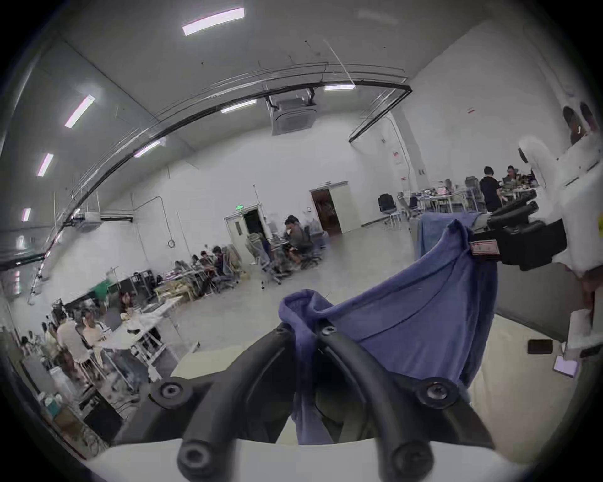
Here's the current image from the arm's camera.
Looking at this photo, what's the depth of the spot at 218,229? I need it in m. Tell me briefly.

The spot at 218,229 has a depth from the camera of 6.648 metres.

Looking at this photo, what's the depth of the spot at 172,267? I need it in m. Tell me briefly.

The spot at 172,267 has a depth from the camera of 6.476 metres.

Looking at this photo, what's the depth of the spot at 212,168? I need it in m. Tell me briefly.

The spot at 212,168 has a depth from the camera of 6.376 metres.

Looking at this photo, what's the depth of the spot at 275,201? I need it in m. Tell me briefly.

The spot at 275,201 has a depth from the camera of 6.837 metres.

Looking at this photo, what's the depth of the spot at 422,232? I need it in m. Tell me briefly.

The spot at 422,232 has a depth from the camera of 1.023 metres.

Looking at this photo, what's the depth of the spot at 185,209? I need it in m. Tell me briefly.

The spot at 185,209 has a depth from the camera of 6.376 metres.

